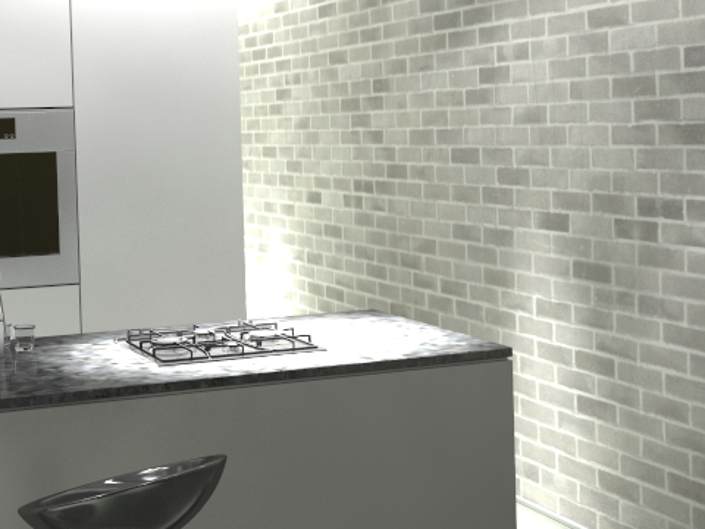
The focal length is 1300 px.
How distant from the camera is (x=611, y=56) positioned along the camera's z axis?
4.87 meters

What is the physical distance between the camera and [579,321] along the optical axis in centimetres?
520

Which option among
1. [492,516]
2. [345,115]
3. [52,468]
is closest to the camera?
[52,468]

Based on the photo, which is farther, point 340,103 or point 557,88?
point 340,103

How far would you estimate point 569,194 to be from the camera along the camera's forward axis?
5.19 meters

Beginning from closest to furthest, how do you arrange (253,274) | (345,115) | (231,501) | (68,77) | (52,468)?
(52,468) → (231,501) → (68,77) → (345,115) → (253,274)

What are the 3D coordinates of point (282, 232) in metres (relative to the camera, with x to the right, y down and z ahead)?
(-0.43, -0.19, 7.98)

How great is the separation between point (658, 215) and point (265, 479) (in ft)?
6.41

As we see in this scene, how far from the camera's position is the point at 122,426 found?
129 inches

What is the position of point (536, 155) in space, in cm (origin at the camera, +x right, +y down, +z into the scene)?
(75, -45, 537)

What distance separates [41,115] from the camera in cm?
499

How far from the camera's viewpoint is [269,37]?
26.1 feet

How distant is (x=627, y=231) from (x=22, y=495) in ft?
8.43

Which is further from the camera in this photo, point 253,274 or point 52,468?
point 253,274

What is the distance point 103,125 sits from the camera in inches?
201

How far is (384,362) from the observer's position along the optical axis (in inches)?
141

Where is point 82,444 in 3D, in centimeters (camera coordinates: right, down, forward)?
(-67, 45, 324)

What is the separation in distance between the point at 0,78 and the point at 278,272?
134 inches

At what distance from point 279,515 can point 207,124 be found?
2.22 m

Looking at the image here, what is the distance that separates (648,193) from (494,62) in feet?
3.78

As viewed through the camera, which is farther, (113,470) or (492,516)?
(492,516)

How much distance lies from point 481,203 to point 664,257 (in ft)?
4.11

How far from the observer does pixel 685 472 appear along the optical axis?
4697mm
